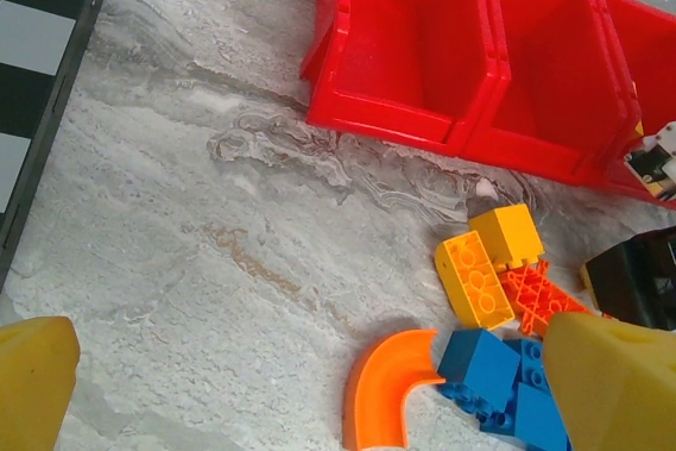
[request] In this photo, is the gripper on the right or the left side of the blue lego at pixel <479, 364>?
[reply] Left.
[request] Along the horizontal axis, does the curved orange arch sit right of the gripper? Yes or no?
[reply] Yes.
